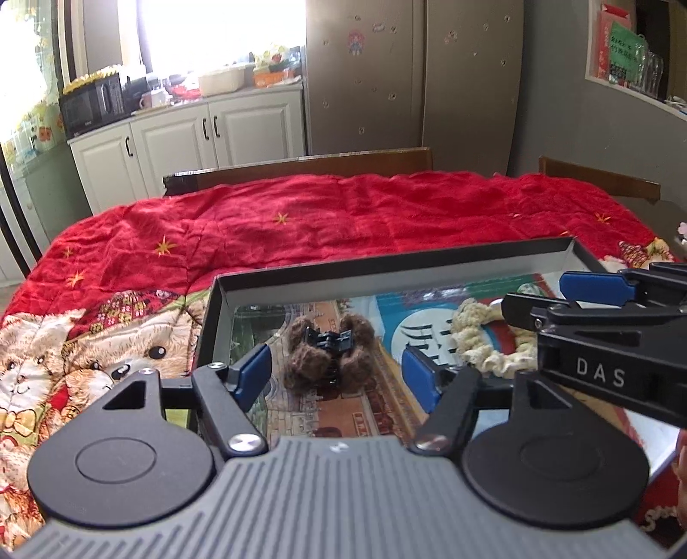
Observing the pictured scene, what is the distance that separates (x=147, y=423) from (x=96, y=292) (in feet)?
0.917

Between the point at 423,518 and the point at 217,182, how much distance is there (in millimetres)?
542

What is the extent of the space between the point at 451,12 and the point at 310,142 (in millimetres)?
788

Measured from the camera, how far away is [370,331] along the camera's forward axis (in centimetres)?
18.5

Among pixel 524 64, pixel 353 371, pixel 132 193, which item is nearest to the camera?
pixel 353 371

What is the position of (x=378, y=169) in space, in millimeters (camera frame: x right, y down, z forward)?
(61, -169, 499)

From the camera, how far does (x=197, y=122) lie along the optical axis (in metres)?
1.331

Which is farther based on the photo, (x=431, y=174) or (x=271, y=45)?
(x=271, y=45)

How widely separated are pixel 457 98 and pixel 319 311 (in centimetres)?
123.4

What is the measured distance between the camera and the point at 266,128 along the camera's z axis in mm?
1415

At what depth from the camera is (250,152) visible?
4.840ft

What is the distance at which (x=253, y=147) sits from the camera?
1.462m

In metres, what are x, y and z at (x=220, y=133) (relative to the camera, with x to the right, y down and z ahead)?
(-0.591, -0.686, 1.392)

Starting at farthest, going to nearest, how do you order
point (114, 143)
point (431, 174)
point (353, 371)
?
point (114, 143) → point (431, 174) → point (353, 371)

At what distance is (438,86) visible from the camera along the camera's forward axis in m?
1.057

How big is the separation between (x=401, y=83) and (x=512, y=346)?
3.770ft

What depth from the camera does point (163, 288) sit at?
0.864ft

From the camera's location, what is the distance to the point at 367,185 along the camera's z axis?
40.3 cm

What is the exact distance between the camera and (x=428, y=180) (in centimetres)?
41.4

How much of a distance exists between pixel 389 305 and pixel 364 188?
0.210 metres

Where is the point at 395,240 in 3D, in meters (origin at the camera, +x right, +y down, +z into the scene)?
(0.054, -0.032, 0.309)

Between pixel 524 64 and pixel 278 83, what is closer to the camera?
pixel 524 64
